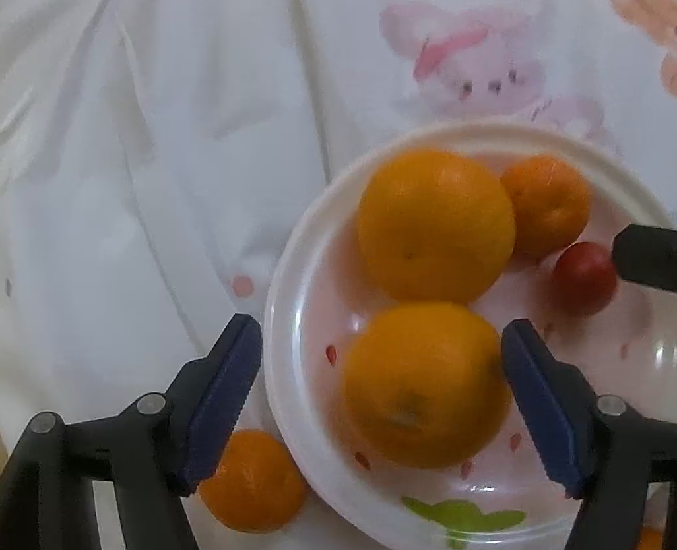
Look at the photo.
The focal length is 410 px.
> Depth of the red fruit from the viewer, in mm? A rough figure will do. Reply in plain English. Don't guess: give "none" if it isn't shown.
That's 143 mm.
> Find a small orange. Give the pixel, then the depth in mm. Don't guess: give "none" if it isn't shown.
(253, 481), 132 mm
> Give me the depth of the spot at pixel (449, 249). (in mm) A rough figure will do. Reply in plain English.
Estimated at 139 mm.
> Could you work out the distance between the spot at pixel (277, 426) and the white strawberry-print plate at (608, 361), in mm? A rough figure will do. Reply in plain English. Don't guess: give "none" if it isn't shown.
roughly 152 mm
